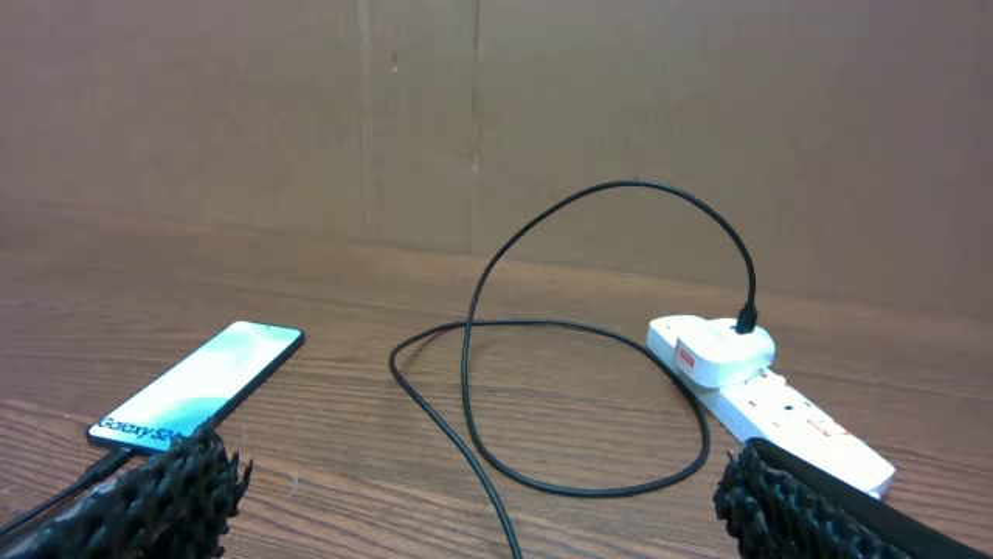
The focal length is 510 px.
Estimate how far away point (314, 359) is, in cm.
43.8
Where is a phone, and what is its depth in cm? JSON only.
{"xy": [202, 388], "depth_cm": 38.3}
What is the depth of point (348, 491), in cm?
31.2
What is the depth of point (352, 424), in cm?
36.6
